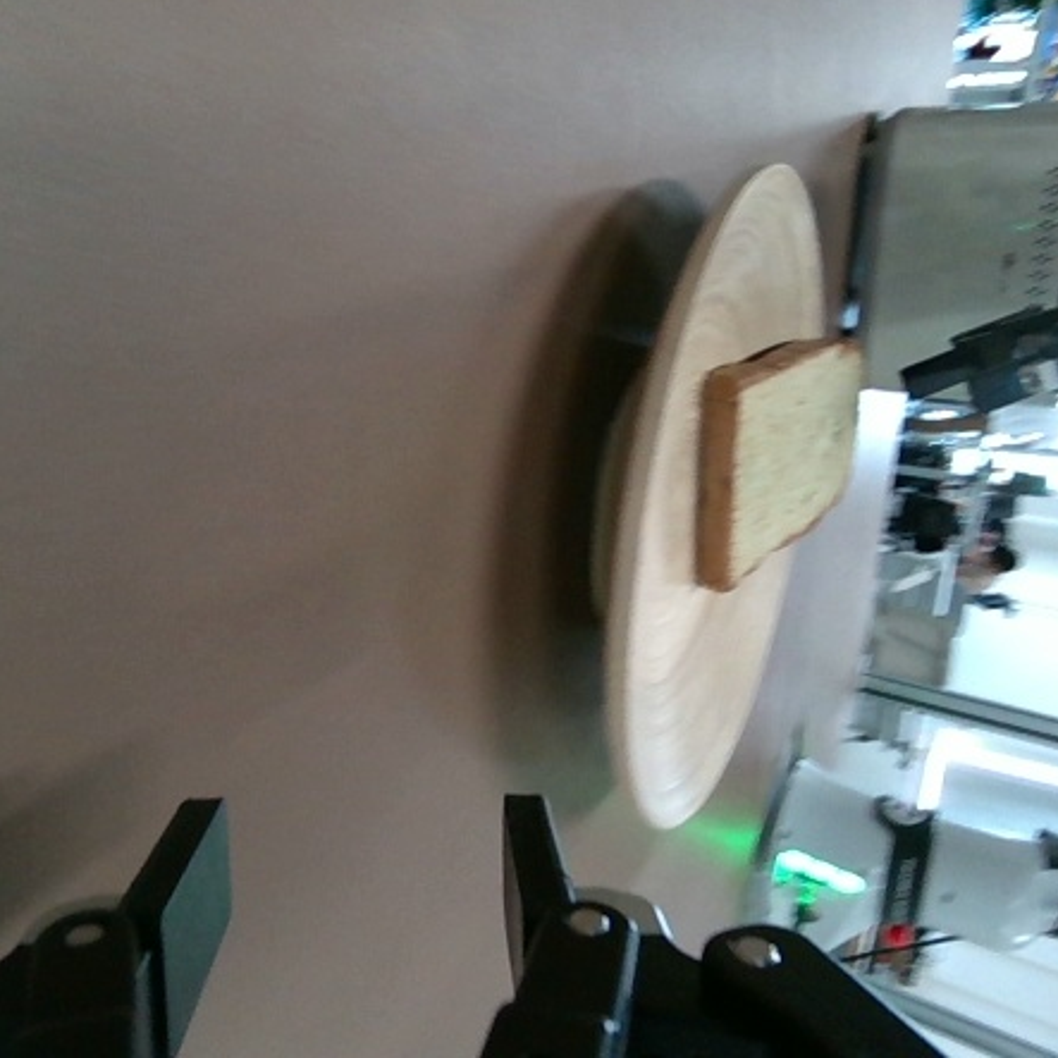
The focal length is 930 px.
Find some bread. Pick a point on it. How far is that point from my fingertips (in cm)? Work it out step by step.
Where the fingertips would meet: pixel (367, 845), depth: about 16.4 cm
Bread: pixel (777, 411), depth: about 41.2 cm
Ahead = object depth - fingertip depth = 41.2 - 16.4 = 24.8 cm
Right of the fingertips: about 16.7 cm
Down from the fingertips: about -9.9 cm
Distance = sqrt(ahead^2 + right^2 + down^2) = sqrt(24.8^2 + 16.7^2 + (-9.9)^2) = 31.5 cm
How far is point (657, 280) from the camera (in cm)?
40.3
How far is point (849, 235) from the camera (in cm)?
80.8
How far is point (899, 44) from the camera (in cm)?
88.0
